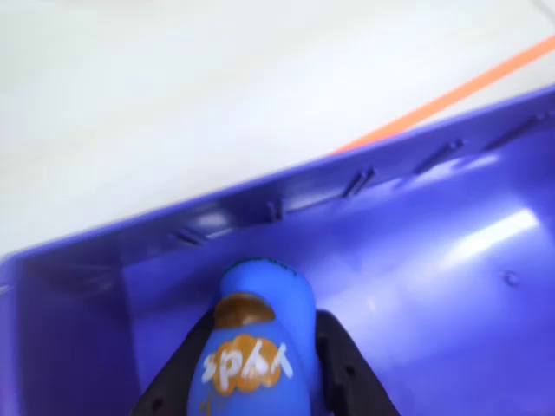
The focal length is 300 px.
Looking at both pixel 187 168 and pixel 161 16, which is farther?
pixel 161 16

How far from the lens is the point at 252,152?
20.3 cm

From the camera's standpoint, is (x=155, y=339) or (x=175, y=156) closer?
(x=155, y=339)

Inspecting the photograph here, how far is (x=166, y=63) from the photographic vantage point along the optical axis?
0.837 ft

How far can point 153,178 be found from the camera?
200 millimetres

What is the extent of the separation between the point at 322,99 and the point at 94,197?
0.565 ft

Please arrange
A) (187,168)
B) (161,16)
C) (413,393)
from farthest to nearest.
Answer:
(161,16) > (187,168) > (413,393)

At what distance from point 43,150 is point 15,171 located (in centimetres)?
2.4

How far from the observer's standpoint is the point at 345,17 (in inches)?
10.20

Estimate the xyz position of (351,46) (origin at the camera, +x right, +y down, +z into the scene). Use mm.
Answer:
(79, -146, 243)

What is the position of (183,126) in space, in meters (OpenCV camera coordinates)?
(-0.051, -0.074, 0.220)

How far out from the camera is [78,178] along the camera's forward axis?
20.5cm

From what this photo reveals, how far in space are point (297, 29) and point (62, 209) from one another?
0.773 feet

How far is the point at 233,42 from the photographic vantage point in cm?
26.0

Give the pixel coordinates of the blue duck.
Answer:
(256, 347)

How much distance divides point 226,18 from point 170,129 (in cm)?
13.7

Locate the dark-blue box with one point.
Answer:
(347, 204)

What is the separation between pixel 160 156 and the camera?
20.9cm

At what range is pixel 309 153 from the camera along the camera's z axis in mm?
199
